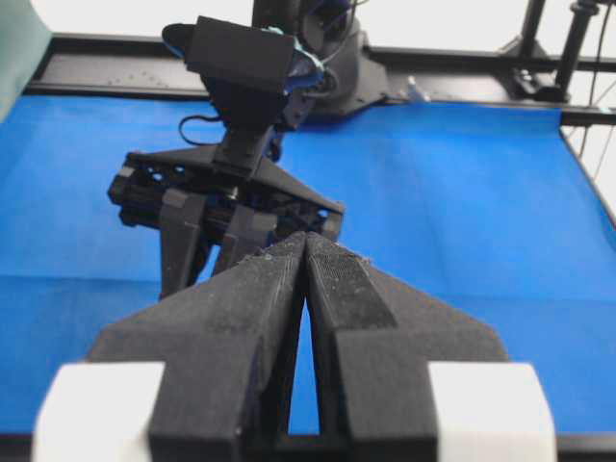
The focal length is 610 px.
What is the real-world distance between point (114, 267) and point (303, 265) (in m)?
0.43

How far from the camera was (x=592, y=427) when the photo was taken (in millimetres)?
418

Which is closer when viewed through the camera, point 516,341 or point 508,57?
point 516,341

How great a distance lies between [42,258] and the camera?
515mm

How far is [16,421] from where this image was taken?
39.8 cm

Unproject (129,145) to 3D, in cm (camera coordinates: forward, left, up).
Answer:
(66.0, 18.1, 8.8)

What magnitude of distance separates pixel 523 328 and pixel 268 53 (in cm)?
31.1

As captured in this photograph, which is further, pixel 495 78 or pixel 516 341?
pixel 495 78

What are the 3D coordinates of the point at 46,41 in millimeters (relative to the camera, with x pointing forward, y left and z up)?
(795, 326, 242)

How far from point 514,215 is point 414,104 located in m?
0.21

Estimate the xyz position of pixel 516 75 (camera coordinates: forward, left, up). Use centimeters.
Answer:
(81.9, -29.4, 20.3)

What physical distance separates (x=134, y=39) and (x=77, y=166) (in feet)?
0.92

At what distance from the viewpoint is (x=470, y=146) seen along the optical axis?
0.70 m

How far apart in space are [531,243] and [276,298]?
538 millimetres

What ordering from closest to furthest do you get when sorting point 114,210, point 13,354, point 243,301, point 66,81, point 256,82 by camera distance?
1. point 243,301
2. point 256,82
3. point 13,354
4. point 114,210
5. point 66,81

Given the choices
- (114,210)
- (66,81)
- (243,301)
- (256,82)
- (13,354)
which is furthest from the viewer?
(66,81)

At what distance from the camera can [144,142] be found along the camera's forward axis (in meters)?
0.67

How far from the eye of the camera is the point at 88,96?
0.74m

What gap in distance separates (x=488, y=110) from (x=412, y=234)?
0.25 meters

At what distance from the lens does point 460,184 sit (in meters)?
0.64

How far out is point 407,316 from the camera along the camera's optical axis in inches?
2.63

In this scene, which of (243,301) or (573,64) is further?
(573,64)

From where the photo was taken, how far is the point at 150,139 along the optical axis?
2.210 ft
